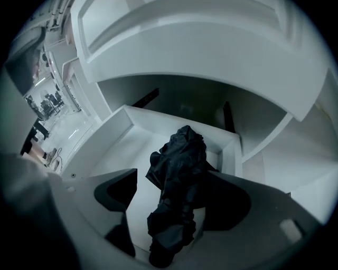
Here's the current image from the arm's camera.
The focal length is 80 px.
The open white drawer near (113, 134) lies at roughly 21.6cm from the camera.
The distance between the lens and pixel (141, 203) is 13.5cm.
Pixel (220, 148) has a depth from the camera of 17.2cm.
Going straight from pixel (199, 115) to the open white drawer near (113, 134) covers 46.4cm.
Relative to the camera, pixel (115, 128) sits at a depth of 21.4cm.
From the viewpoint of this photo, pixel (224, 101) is 32.2cm away.
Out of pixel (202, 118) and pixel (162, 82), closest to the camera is pixel (162, 82).
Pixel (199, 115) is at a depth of 48.2cm.
